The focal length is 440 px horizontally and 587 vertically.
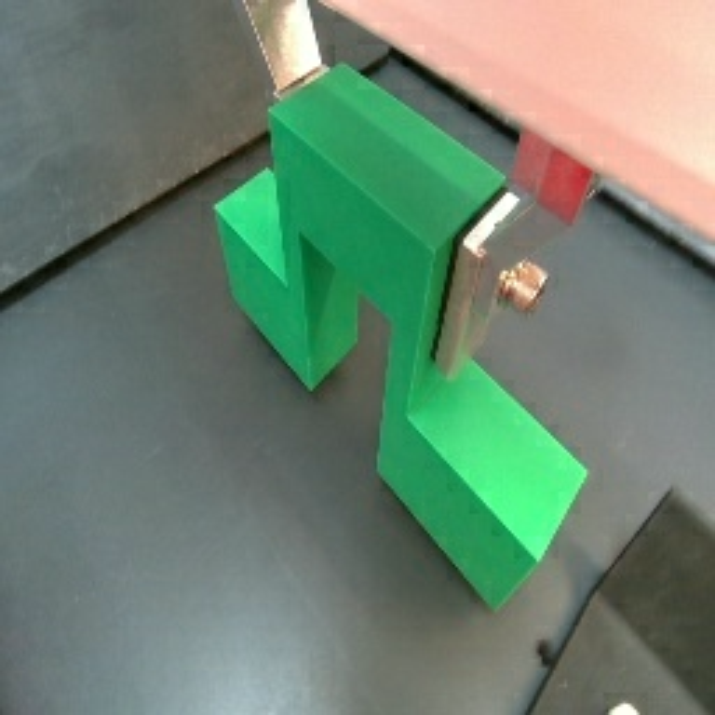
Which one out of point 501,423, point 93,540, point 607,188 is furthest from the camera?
point 607,188

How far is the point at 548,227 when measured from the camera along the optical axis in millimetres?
97

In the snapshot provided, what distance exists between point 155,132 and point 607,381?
0.906 feet

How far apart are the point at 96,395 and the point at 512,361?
207 millimetres

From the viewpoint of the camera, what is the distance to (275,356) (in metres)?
0.22

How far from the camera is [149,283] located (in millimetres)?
244

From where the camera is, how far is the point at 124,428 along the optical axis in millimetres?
203

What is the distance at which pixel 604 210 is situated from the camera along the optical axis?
28.0cm

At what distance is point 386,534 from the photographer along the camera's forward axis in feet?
0.60

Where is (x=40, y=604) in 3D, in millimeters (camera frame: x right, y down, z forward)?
(-120, 71, 168)

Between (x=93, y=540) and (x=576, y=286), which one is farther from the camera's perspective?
(x=576, y=286)

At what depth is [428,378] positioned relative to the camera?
0.480 feet

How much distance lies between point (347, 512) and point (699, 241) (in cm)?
23.7

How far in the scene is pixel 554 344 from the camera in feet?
0.76

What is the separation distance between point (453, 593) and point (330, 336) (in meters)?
0.10

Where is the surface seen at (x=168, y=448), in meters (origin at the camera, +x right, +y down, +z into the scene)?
(-0.082, 0.030, 0.199)

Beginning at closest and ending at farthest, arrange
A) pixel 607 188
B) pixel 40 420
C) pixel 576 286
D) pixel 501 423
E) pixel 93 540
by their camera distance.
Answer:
pixel 501 423, pixel 93 540, pixel 40 420, pixel 576 286, pixel 607 188

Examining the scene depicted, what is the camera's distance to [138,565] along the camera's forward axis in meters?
0.17

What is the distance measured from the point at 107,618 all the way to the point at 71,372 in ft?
0.32

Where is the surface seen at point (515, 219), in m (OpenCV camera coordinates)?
(0.038, -0.025, 0.101)

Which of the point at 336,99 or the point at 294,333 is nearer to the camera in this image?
the point at 336,99

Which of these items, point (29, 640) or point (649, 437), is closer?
point (29, 640)

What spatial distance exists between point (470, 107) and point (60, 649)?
344mm
